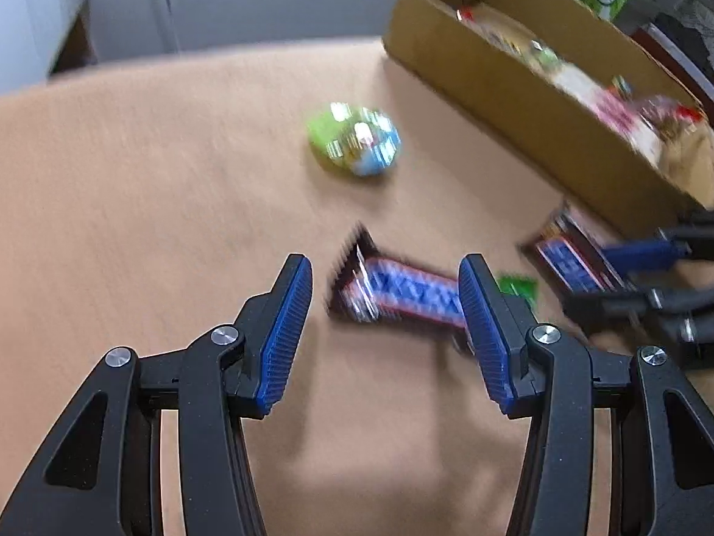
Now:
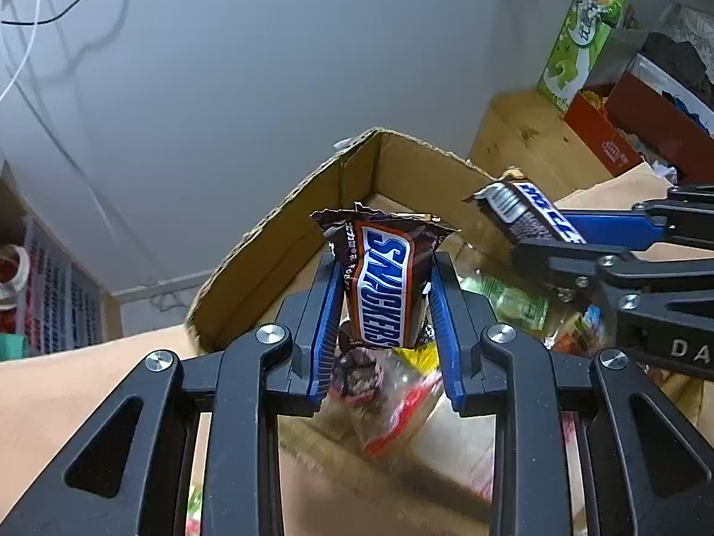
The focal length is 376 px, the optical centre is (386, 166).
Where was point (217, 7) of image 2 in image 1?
out of view
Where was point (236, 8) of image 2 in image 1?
out of view
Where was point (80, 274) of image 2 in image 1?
hidden
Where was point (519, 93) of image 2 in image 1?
hidden
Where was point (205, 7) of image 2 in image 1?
out of view
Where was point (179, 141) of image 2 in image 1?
[266, 4]
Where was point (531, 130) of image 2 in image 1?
hidden
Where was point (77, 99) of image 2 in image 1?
out of view
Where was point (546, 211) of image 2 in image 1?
moved
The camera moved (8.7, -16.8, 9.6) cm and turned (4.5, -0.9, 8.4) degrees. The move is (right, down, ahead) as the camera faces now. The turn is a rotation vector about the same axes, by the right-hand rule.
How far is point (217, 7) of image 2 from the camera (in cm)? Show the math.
Same point in image 1: out of view, so can't triangulate
Depth by eye ≈ 41.5 cm
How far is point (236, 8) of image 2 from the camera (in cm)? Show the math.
Same point in image 1: out of view, so can't triangulate
Depth by eye ≈ 42.9 cm
